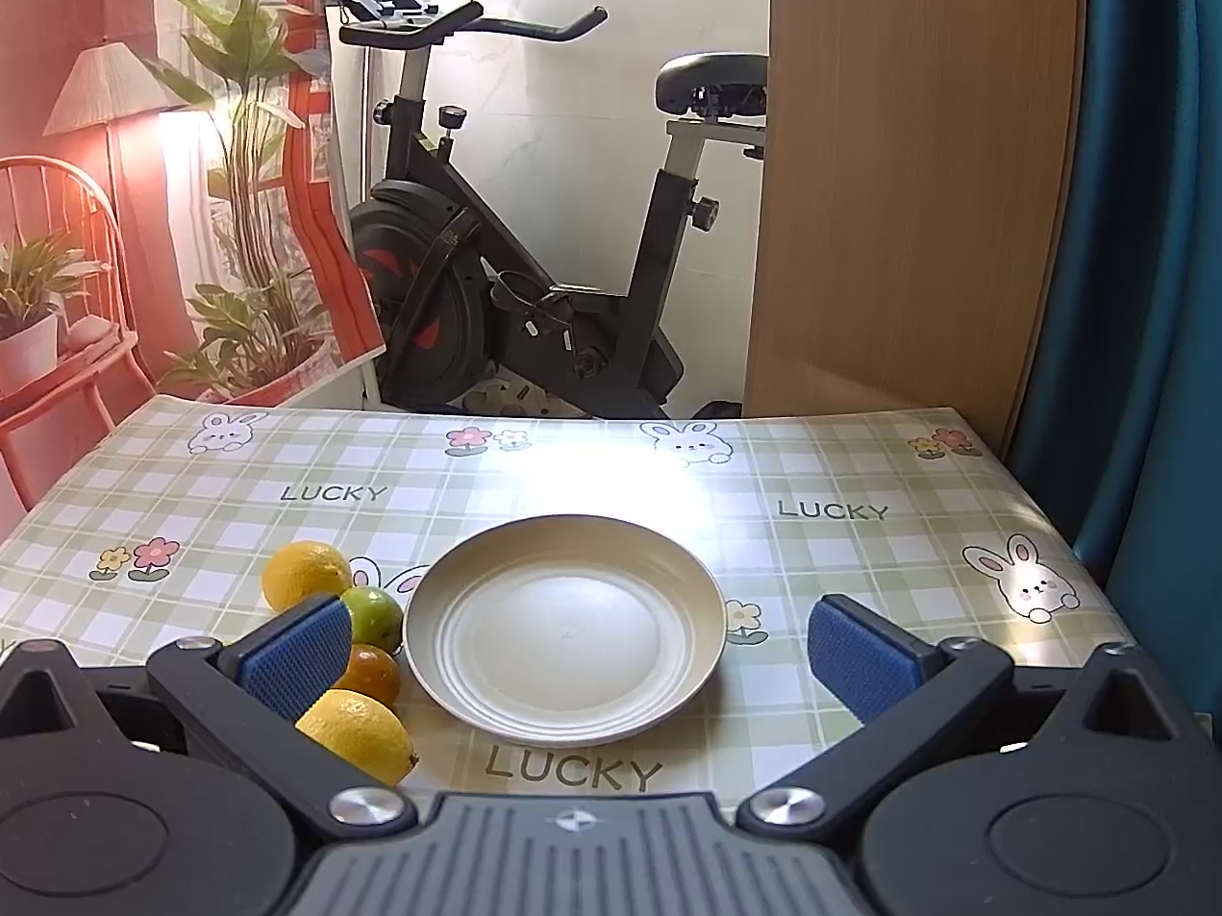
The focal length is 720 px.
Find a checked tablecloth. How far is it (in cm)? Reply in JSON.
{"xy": [868, 559], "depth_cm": 47.4}
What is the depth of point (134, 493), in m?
0.552
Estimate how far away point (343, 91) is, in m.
1.430
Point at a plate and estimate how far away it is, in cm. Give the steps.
Pixel: (563, 626)
Edges: (404, 631), (726, 631)
Span in pixels = 726 - 404 = 322 px
Real span ≈ 18.7 cm
Distance from the camera = focal length * real span / span in pixels = 720 * 18.7 / 322 = 41.8 cm
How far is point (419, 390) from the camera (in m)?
1.496
